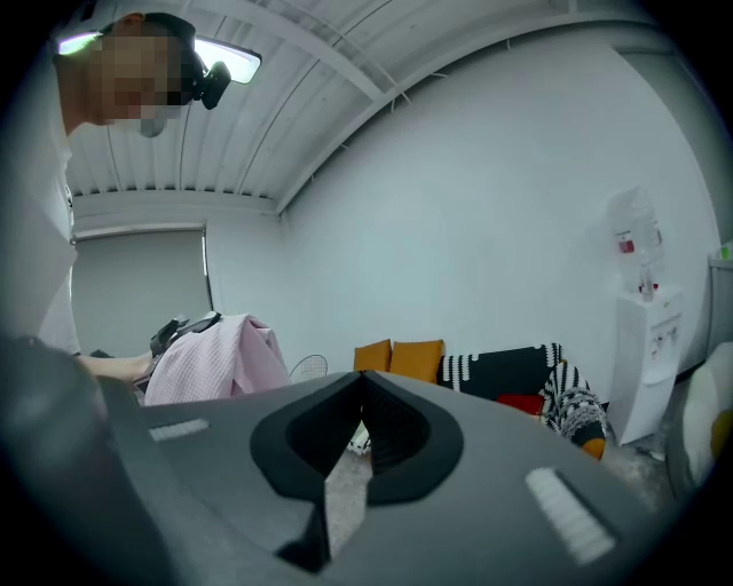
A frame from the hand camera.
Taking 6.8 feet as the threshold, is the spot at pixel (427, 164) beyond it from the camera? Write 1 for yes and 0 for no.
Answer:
0
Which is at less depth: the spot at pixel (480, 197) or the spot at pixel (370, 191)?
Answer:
the spot at pixel (480, 197)
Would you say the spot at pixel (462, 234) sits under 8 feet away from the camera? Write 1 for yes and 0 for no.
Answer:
1
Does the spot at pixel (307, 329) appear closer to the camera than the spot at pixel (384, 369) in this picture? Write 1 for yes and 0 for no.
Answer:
0
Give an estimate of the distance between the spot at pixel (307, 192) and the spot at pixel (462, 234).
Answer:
7.0 feet
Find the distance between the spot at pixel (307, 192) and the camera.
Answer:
7.3 feet
